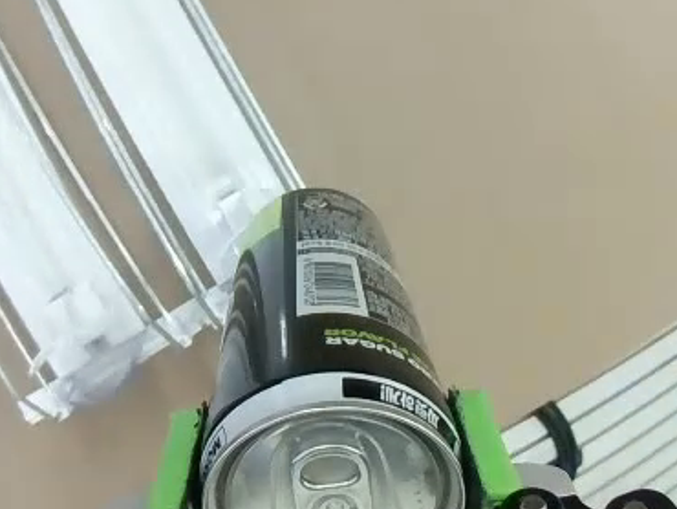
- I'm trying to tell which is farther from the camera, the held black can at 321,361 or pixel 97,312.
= pixel 97,312
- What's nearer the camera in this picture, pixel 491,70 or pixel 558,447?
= pixel 491,70
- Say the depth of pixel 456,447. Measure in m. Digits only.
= 0.123
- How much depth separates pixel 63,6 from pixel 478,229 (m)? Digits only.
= 0.064
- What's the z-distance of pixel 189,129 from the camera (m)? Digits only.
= 0.391
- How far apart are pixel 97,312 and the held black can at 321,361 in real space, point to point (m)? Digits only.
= 0.297
